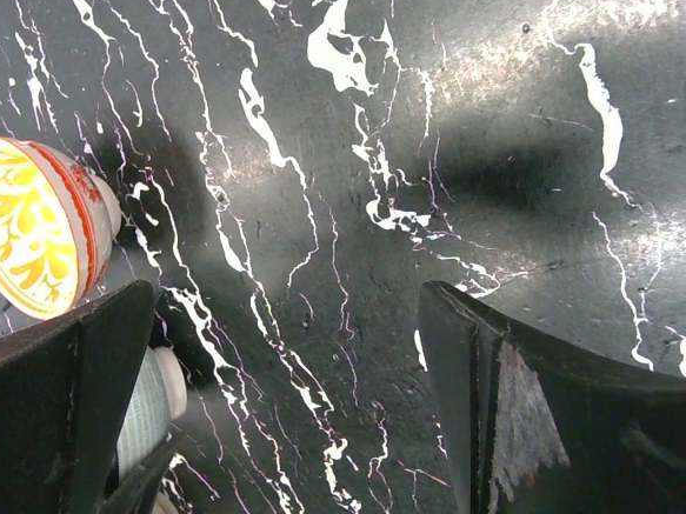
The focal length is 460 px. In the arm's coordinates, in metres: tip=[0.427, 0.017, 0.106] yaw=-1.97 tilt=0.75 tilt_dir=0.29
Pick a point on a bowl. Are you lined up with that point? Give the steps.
Bowl: at (41, 219)
Going straight down, the gripper lands at: (384, 220)
Error right in the picture ≈ -0.238 m
Error up in the picture ≈ -0.029 m
Picture right, in the arm's axes = (cos(yaw), sin(yaw)) = (cos(-1.97), sin(-1.97)) = (-0.389, -0.921)
Picture up, in the arm's axes = (-sin(yaw), cos(yaw)) = (0.921, -0.389)
Move = error right * picture right + error up * picture up = -0.238 * (-0.389, -0.921) + (-0.029) * (0.921, -0.389) = (0.066, 0.230) m
Goal = tip + move = (0.427, 0.017) + (0.066, 0.230) = (0.493, 0.247) m
Length of the move = sqrt(0.066^2 + 0.230^2) = 0.239 m
Lined up (within 0.02 m)? 0.239 >= 0.02, so no
